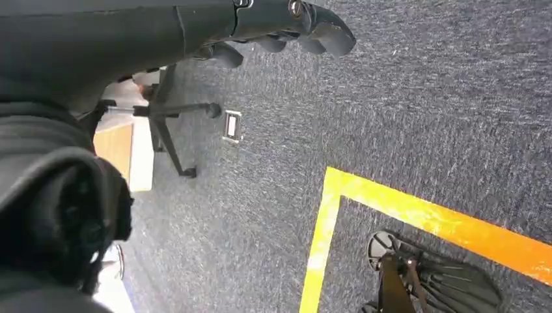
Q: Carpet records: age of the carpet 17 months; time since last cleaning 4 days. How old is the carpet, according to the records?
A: The carpet is 17 months old.
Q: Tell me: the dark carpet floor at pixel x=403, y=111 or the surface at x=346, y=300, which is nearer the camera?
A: the dark carpet floor at pixel x=403, y=111
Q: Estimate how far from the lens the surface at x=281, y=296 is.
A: 30 inches
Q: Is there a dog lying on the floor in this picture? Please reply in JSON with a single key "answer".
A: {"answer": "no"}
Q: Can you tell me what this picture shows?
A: A sideways view of a grey carpeted floor marked with yellow tape, with black robotic-looking parts at the edges and the wheeled base of a chair in the background.
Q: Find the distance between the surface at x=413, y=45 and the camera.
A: 19 inches
